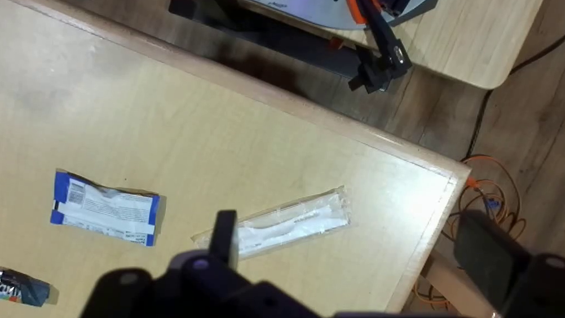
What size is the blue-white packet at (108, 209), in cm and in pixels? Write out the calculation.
Physical size ≈ 13.6 cm
Edges: (53, 196), (155, 220)
Size in the image = √((155 - 53)² + (220 - 196)²) = 105 px
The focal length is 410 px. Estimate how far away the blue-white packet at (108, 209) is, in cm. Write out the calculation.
Depth = focal length · physical size / size in the image = 410 · 13.6 / 105 = 53.1 cm
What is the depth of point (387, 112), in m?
1.311
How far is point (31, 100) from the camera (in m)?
0.518
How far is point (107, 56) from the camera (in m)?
0.504
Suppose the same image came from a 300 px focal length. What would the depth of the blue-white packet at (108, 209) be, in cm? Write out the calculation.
Depth = focal length · physical size / size in the image = 300 · 13.6 / 105 = 38.9 cm
